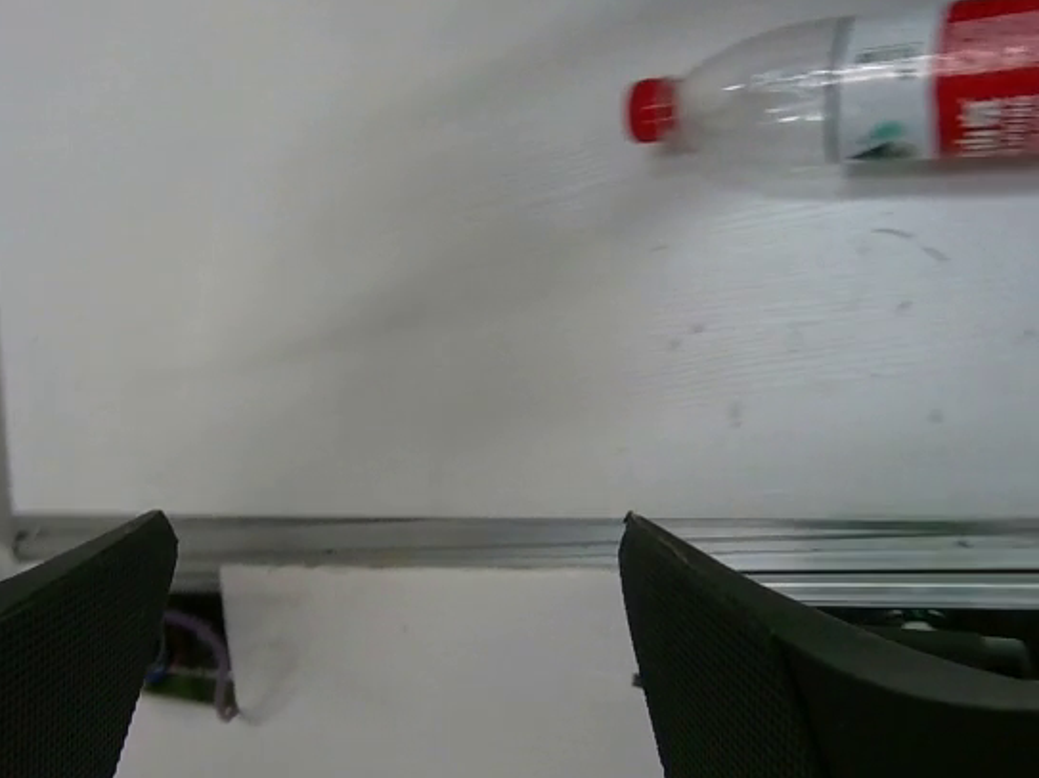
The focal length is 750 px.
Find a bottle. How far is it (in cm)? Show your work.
Position in the image: (930, 83)
Opposite edges: (830, 19), (837, 160)
Apparent size = sqrt((837 - 830)^2 + (160 - 19)^2) = 141 px
Physical size: about 6.0 cm
Depth = focal length * physical size / apparent size = 750 * 6.0 / 141 = 31.9 cm
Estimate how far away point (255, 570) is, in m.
0.624
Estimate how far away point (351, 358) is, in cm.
55.7
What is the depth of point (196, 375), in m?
0.656
